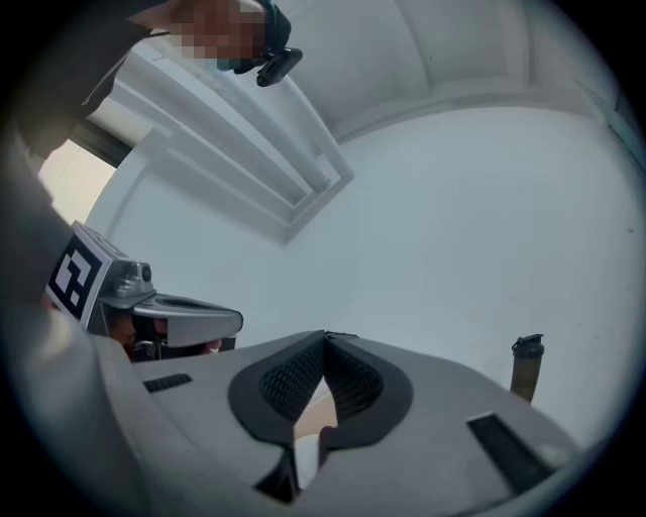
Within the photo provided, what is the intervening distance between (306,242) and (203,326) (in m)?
0.826

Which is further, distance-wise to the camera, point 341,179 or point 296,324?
point 341,179

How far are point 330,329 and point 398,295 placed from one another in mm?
332

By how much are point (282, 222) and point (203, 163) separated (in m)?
0.622

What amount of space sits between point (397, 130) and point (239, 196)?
114.0cm

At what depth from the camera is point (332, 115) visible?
4.518 feet

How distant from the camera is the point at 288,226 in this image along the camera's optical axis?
3.552 feet

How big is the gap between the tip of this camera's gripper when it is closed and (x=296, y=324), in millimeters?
740

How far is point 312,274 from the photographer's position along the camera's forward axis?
2.681ft

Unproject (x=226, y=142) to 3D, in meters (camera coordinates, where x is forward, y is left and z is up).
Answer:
(0.698, 0.584, 0.694)

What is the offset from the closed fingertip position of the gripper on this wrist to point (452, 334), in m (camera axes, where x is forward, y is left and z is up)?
(0.287, -0.447, -0.210)

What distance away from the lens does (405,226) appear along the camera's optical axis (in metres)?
0.615

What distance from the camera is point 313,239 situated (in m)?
0.897

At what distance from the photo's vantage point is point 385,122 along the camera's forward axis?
2.995 feet

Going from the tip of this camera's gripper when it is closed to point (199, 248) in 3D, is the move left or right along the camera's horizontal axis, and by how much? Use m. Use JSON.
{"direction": "left", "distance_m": 0.598}

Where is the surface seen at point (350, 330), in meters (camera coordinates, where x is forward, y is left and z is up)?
(0.601, -0.115, -0.308)

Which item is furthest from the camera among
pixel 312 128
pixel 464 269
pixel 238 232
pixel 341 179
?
pixel 341 179

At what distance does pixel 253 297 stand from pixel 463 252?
103.1 cm

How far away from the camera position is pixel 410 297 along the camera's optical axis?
51.8cm

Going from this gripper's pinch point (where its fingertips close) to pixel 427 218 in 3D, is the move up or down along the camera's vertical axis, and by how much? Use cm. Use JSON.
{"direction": "up", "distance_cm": 22.0}

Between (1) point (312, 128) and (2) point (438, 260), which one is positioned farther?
(1) point (312, 128)

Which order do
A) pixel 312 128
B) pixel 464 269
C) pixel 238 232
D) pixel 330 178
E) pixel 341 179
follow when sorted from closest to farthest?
pixel 464 269, pixel 312 128, pixel 238 232, pixel 341 179, pixel 330 178

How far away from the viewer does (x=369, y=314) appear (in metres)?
0.581

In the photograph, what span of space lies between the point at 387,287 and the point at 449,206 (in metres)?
0.444

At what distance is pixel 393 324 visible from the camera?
51.9 cm

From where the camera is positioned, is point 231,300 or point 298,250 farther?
point 298,250

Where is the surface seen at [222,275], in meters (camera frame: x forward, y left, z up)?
(0.703, 0.522, -0.090)
